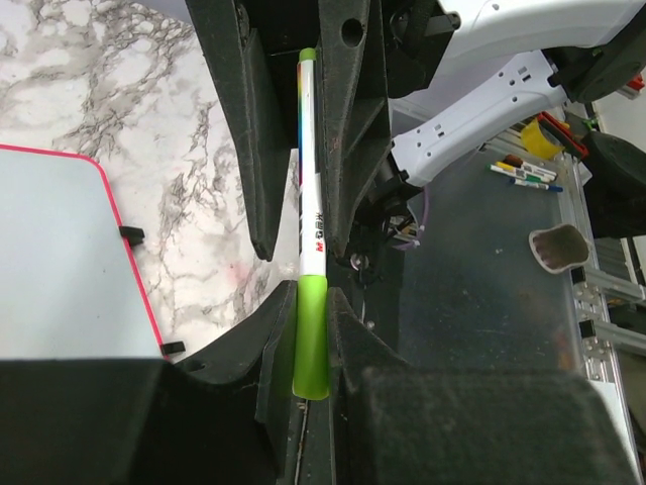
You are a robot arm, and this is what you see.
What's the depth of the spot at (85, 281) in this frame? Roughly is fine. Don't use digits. four hundred twelve millimetres
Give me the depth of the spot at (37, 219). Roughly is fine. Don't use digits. four hundred five millimetres
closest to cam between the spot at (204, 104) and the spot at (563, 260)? the spot at (204, 104)
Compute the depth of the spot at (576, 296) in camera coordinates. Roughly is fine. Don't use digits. seven hundred sixty-one millimetres
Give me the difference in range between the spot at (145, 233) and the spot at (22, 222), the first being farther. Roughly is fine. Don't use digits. one hundred twenty millimetres
